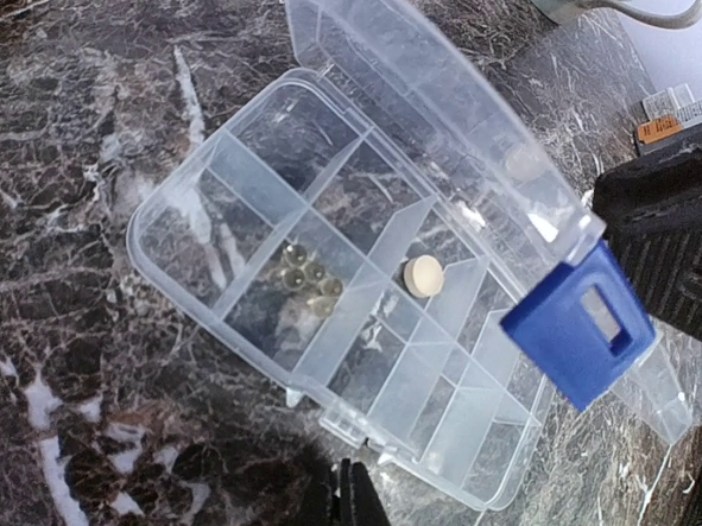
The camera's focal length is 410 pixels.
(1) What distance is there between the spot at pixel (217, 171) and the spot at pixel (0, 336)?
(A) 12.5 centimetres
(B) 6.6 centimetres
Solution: B
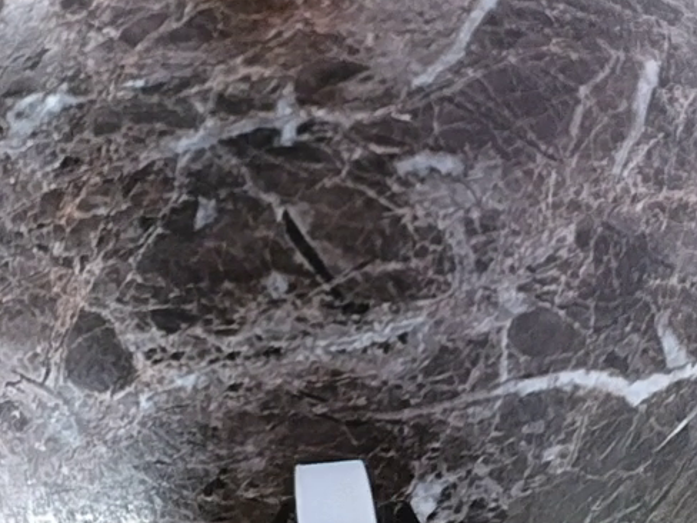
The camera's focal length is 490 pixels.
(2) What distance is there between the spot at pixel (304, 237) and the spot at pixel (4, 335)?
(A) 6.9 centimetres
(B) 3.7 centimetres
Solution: A
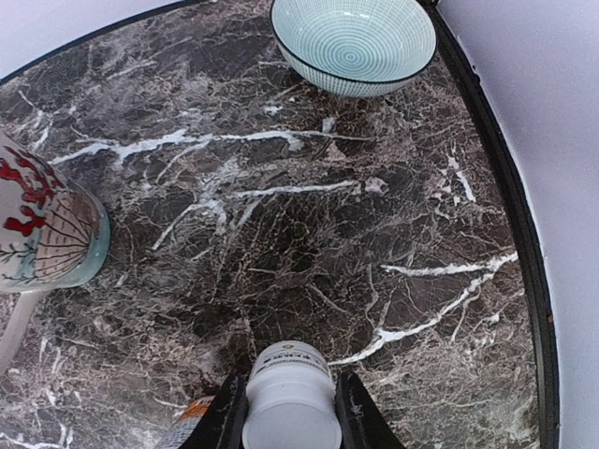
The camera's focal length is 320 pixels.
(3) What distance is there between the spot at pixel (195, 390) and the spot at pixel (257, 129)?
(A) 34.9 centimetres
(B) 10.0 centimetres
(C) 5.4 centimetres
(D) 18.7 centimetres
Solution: D
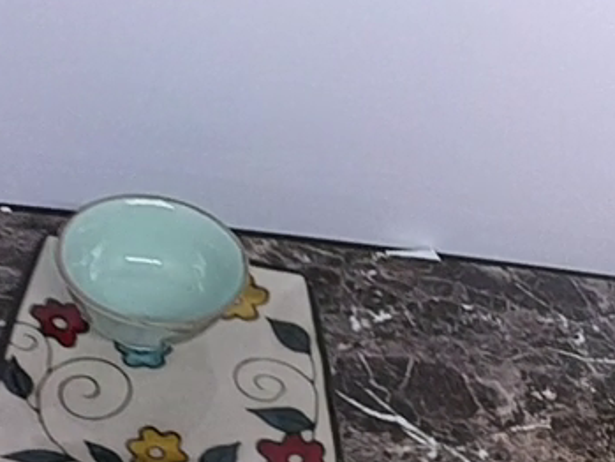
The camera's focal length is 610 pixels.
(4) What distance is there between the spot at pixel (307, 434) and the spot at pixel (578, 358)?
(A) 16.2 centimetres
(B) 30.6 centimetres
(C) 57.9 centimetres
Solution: B
